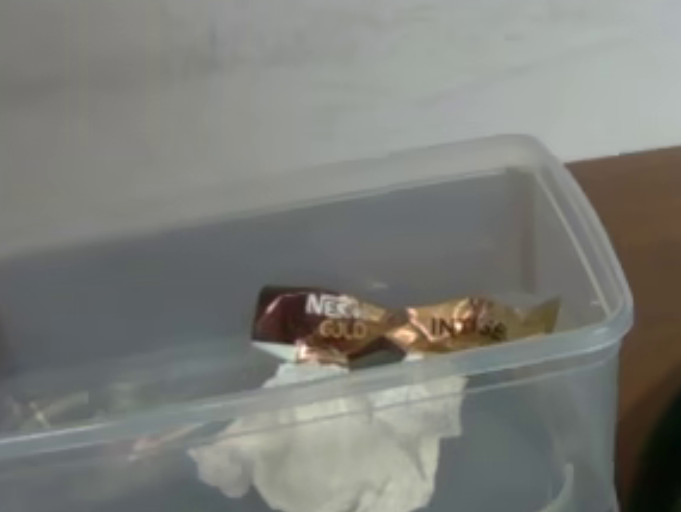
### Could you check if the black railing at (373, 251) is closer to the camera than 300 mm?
not in view

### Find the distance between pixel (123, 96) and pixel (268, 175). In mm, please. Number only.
121

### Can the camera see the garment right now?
no

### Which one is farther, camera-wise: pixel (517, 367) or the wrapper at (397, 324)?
wrapper at (397, 324)

